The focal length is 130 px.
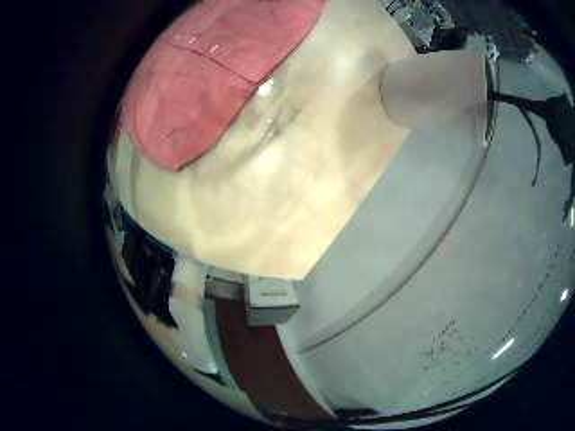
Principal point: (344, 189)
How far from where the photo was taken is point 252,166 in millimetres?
200

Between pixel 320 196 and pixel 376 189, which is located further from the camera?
pixel 376 189

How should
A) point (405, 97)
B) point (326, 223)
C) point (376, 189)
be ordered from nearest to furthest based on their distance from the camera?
point (405, 97)
point (326, 223)
point (376, 189)

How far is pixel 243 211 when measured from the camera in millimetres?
219

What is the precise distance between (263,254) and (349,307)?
0.726 m

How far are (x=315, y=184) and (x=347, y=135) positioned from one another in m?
0.120

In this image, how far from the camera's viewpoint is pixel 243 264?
259mm

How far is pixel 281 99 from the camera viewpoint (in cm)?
17.8

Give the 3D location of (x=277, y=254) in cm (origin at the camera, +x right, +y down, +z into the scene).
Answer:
(-17.1, 16.3, 29.9)

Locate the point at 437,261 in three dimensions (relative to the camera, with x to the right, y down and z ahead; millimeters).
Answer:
(422, 327, 493)

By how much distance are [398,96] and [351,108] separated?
0.096 meters

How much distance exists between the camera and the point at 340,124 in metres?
0.246

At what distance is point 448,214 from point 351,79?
67.3 cm

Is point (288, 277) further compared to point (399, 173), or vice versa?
point (399, 173)

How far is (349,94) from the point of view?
226 mm

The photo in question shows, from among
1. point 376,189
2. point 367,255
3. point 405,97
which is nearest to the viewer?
point 405,97

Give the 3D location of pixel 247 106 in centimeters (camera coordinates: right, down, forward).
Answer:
(-15.1, -12.8, 15.6)

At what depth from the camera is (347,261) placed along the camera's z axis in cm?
80.5

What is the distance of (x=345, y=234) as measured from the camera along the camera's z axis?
89.2 centimetres

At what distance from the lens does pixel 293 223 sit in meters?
0.288

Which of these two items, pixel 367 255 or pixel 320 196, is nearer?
pixel 320 196

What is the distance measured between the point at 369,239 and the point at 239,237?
68.3 centimetres

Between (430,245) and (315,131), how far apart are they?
674 millimetres
